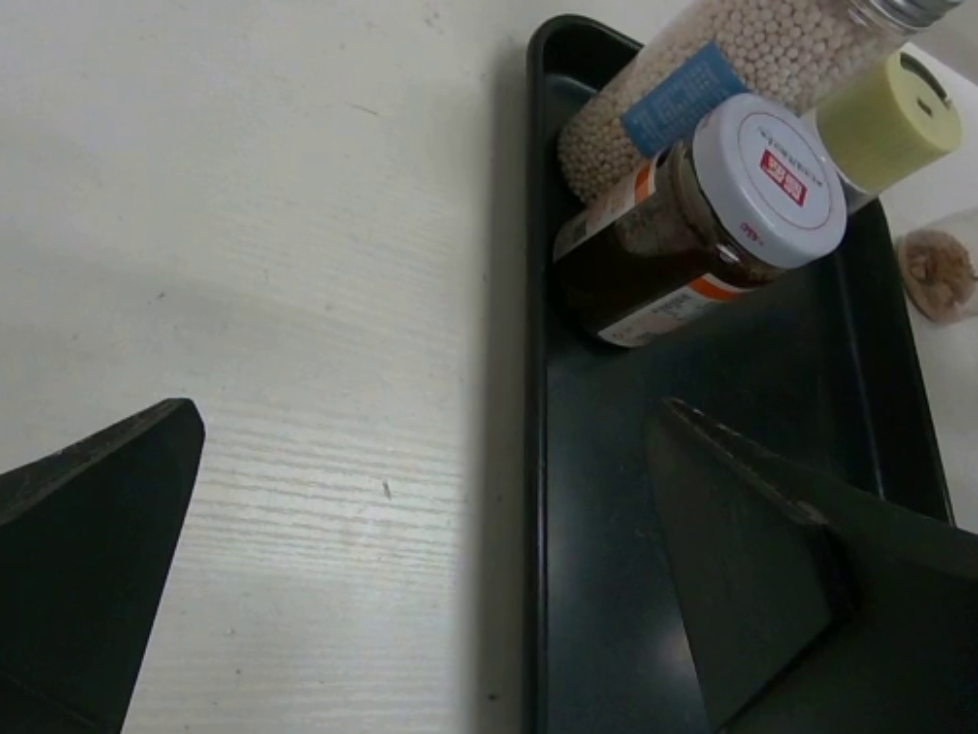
Question: Is there a blue label in view? (Y/N)
Answer: Y.

